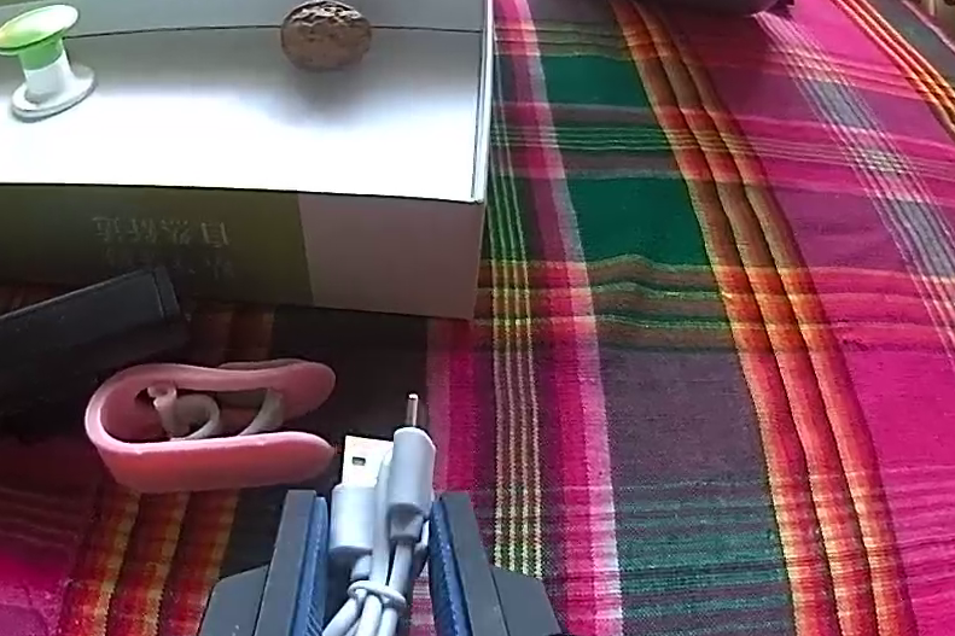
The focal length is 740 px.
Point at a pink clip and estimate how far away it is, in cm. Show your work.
Location: (216, 445)
Opposite edges: (209, 367), (213, 489)
Span in pixels = sqrt((213 - 209)**2 + (489 - 367)**2) = 122 px
Real span ~ 2.4 cm
Depth = focal length * real span / span in pixels = 740 * 2.4 / 122 = 14.6 cm
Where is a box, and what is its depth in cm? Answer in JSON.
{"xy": [284, 222], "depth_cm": 15.4}
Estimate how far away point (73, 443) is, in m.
0.155
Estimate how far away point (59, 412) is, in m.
0.144
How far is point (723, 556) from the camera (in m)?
0.130
